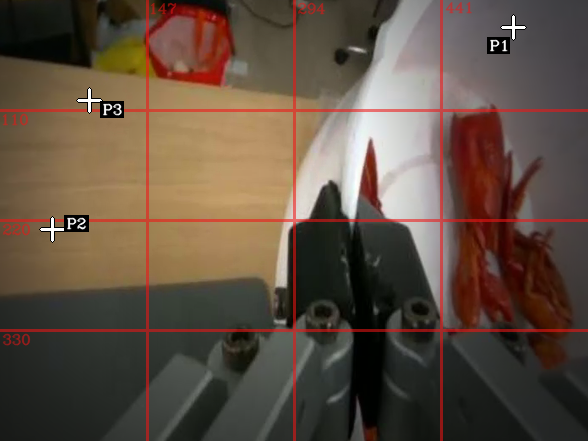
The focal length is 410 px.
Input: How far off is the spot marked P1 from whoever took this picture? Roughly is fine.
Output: Roughly 21 cm.
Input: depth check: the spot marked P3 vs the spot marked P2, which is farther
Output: The spot marked P3.
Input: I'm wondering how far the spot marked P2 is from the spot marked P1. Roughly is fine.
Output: Roughly 46 cm.
